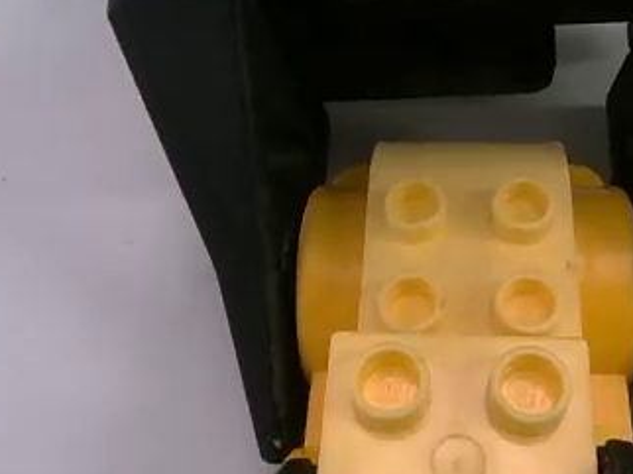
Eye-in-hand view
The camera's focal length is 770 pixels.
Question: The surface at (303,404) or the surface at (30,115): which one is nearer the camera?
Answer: the surface at (303,404)

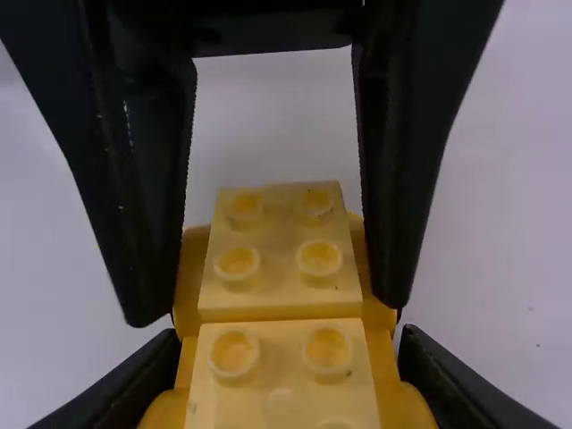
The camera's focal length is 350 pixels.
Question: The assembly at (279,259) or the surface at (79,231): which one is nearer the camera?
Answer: the assembly at (279,259)

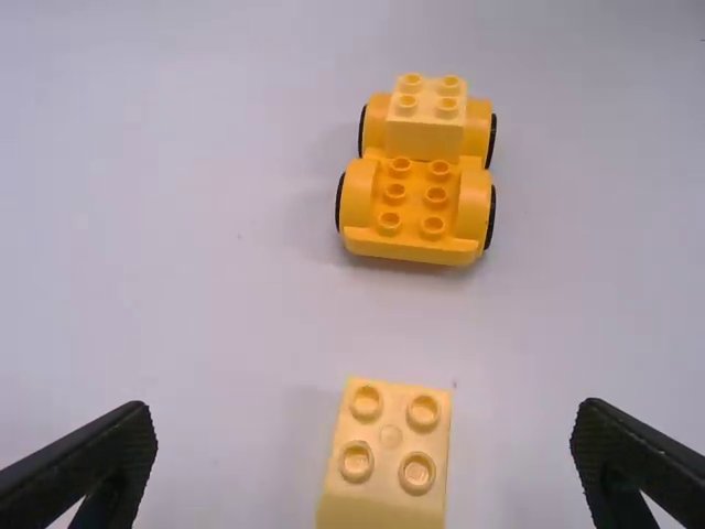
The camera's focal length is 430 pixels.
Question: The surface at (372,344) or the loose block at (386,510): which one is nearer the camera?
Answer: the loose block at (386,510)

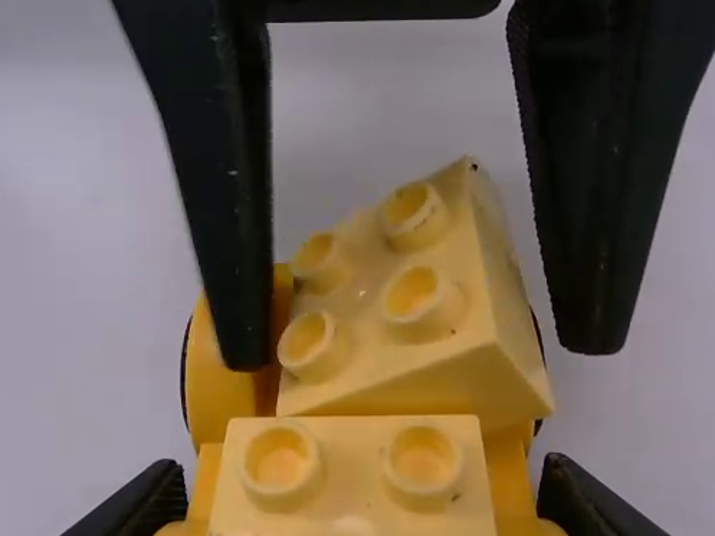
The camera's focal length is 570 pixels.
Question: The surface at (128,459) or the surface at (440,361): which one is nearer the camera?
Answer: the surface at (440,361)

